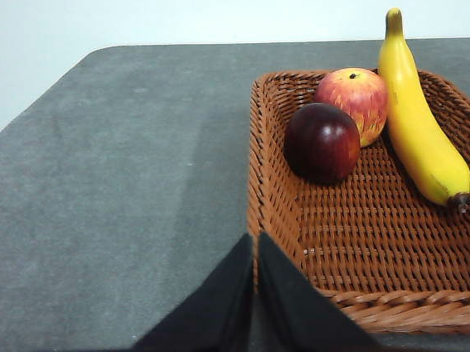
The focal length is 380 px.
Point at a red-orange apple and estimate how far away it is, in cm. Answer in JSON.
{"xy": [355, 90], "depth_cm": 33.2}
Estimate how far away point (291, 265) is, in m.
0.10
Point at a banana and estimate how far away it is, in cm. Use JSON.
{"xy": [438, 170], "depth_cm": 28.2}
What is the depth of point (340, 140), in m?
0.29
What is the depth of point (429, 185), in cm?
28.4
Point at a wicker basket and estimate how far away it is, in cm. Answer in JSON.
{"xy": [407, 264], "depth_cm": 25.4}
